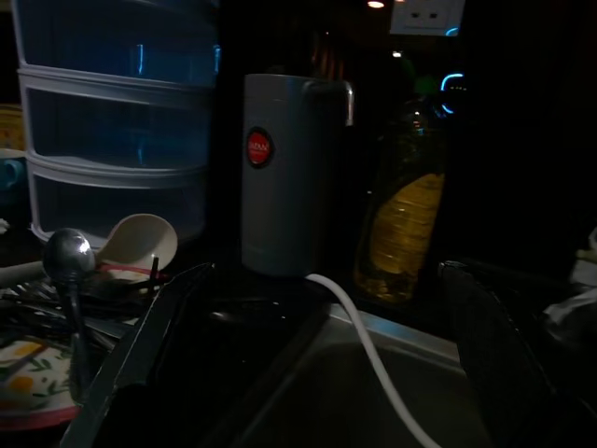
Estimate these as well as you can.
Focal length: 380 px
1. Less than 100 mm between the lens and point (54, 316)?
No
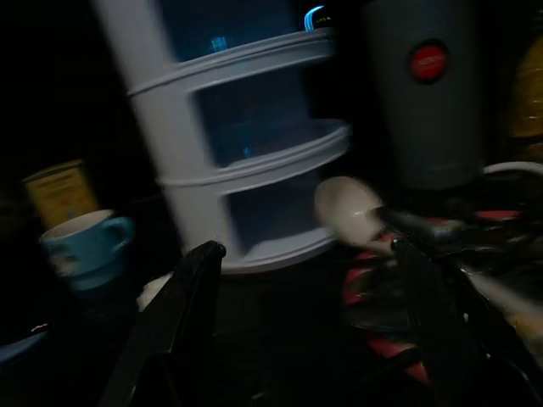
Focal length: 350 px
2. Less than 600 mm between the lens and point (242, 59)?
Yes
